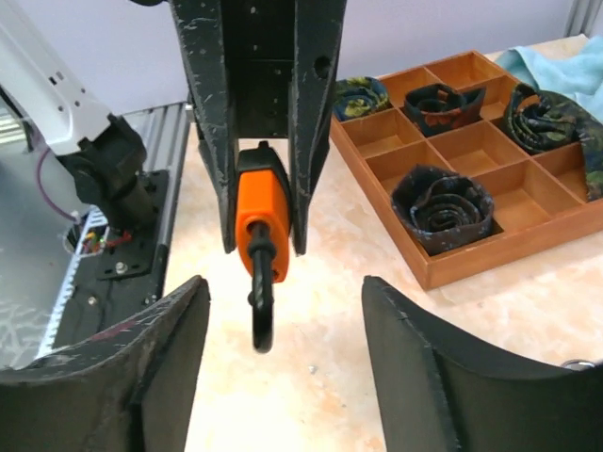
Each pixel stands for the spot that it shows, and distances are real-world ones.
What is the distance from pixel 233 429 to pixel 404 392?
0.31 m

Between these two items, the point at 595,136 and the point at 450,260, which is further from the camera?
the point at 595,136

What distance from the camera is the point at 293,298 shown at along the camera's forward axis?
0.44 m

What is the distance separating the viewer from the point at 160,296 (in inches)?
19.00

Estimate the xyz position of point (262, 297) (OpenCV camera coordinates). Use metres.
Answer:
(-0.013, 0.023, 0.133)

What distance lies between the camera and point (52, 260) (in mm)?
541

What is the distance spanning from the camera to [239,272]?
48.2 centimetres

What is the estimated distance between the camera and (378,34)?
0.73m

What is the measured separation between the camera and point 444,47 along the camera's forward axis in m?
0.76

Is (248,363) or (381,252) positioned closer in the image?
(248,363)

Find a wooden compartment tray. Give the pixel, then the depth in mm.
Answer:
(551,236), 413 mm

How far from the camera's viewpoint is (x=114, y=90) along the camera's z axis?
2.487ft

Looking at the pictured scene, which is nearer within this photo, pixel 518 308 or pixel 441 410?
pixel 441 410

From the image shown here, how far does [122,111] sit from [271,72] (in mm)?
693

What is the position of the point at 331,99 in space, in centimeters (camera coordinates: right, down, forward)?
(1.3, -5.7, 18.4)

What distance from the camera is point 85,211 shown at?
603 millimetres

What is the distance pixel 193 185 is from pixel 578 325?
50.1cm

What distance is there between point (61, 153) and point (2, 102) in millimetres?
659
